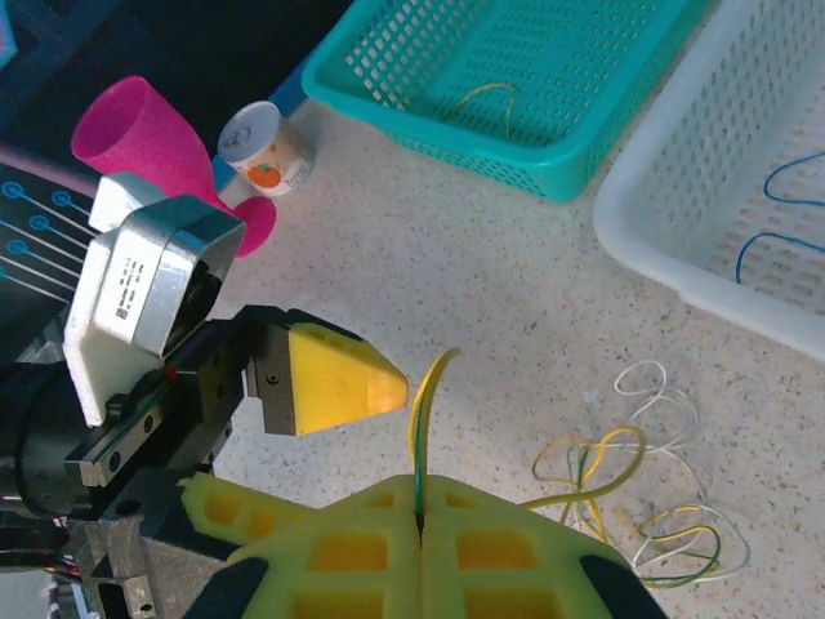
If the arm reached for the image centre instead of the white basket located at (737, 112), which way would it need to shift to reach the white basket located at (737, 112), right or left?
1: right
2: left
Answer: 1
If the camera rolled a half turn around its lens axis, which side of the image would the white basket located at (737, 112) be on, left or right?
1: right
2: left
Answer: 2
